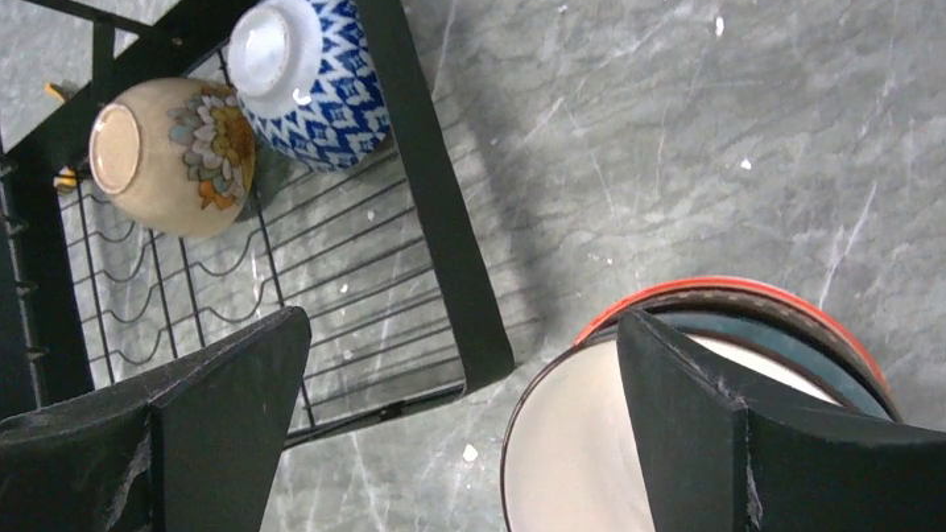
Query: Estimate how far from the lens the tan bowl at (172, 139) is. Report lengths in cm. Use a full sentence.
Result: The image puts the tan bowl at (172, 139) at a depth of 35.4 centimeters.
Query: I'd like to know the width of the tan bowl at (172, 139). Report lengths in cm. Use a full sentence.
Result: Side to side, the width of the tan bowl at (172, 139) is about 10.4 centimeters.
